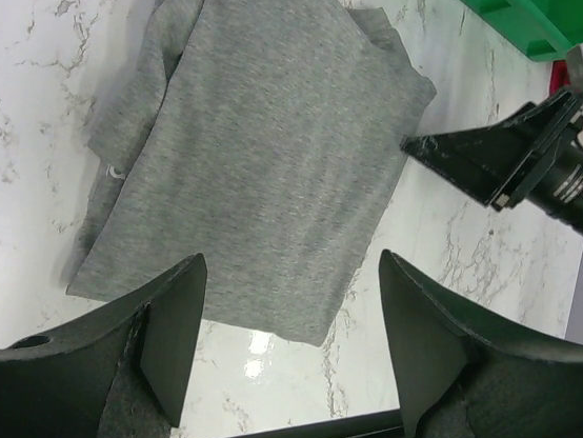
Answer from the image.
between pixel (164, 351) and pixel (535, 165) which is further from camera pixel (535, 165)
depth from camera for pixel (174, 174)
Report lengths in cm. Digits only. 26
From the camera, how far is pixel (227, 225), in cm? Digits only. 29
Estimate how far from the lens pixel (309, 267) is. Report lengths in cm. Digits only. 33
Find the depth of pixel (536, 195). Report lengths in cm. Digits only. 33
